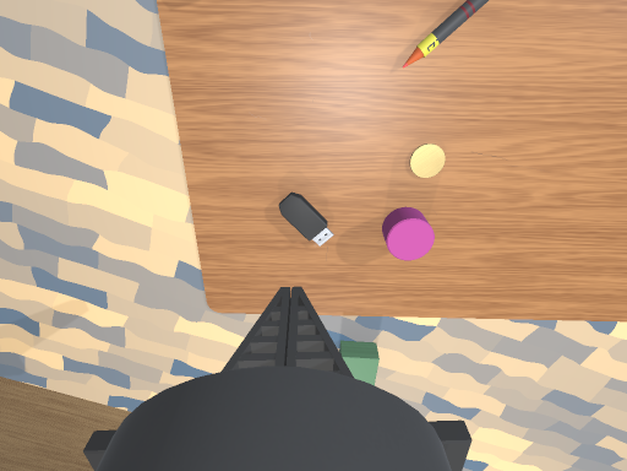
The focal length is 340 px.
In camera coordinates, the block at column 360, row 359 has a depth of 29.1 centimetres.
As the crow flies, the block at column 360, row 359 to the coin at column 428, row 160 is 17.2 centimetres.
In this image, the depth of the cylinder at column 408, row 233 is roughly 23.3 centimetres.
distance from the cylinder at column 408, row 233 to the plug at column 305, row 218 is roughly 7.2 centimetres
